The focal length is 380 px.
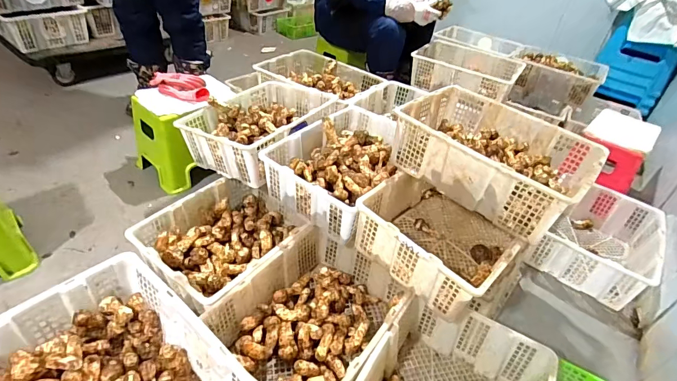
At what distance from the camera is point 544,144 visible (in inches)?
42.17

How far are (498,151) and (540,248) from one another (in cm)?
41.7

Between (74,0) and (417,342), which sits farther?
(74,0)

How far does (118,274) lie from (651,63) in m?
2.704

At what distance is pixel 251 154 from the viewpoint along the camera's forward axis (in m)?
1.099

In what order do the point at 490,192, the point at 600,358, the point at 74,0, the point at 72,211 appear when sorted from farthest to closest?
the point at 74,0 → the point at 72,211 → the point at 600,358 → the point at 490,192

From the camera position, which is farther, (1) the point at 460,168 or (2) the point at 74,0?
(2) the point at 74,0

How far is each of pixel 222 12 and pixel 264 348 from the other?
7.301 feet

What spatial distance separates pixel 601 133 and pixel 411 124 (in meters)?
1.040

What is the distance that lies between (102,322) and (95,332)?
25 millimetres

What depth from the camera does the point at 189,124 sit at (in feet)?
4.105

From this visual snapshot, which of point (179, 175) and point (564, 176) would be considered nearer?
point (564, 176)

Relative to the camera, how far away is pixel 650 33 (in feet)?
6.868

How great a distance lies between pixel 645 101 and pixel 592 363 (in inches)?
71.18

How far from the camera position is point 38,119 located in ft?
5.732

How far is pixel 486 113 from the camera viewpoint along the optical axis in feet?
3.830

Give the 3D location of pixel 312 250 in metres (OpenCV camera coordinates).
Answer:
(-0.078, 0.179, 1.145)

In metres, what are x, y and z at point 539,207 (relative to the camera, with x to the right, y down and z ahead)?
(0.443, 0.037, 0.843)

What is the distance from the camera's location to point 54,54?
1756 millimetres

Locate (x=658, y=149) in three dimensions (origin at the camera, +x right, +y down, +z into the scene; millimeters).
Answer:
(1421, -184, 1702)

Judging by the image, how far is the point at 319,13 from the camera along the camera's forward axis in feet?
6.090

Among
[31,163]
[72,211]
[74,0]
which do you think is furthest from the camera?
[74,0]

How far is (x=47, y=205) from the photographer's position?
124.9cm
